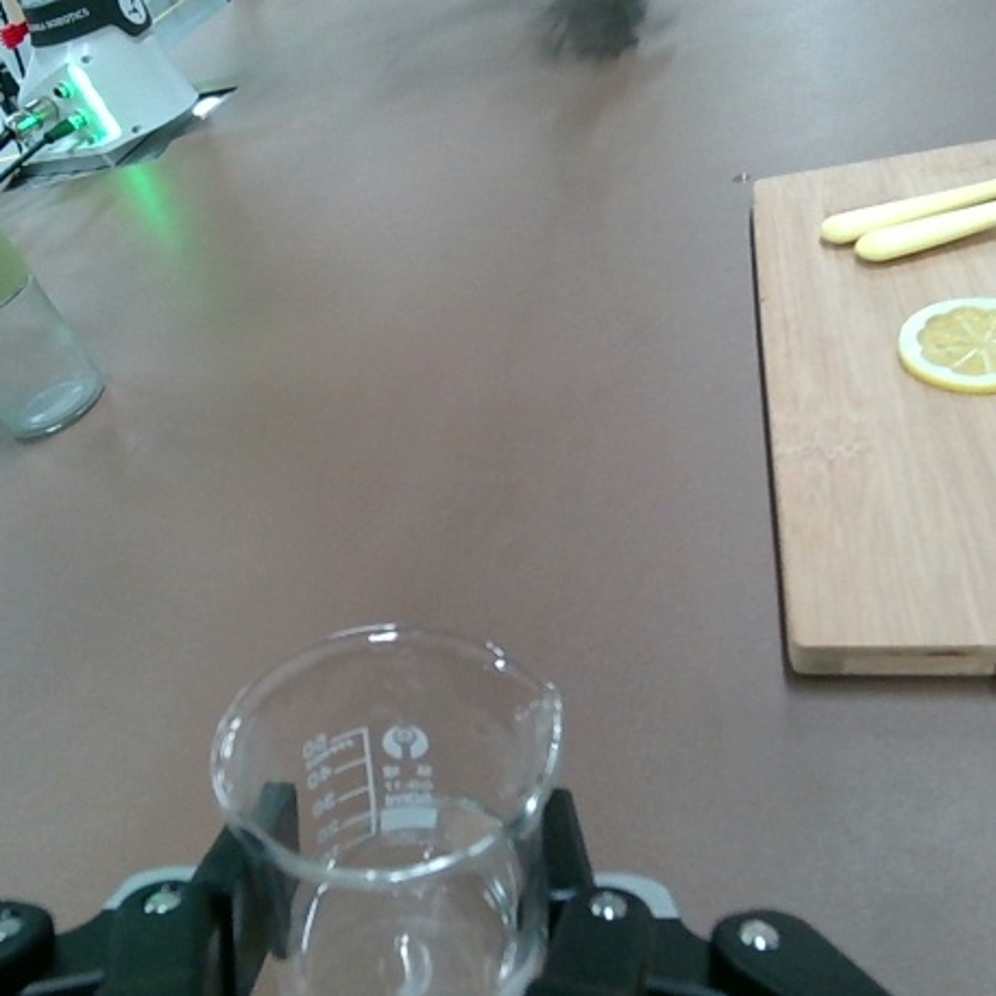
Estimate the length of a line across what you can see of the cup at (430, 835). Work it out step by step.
Actual size: about 4.9 cm
Endpoints: (238, 835), (539, 835)
Size in pixels = 539 - 238 = 301 px
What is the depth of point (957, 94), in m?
0.519
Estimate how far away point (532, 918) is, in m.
0.137
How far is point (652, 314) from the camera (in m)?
0.443
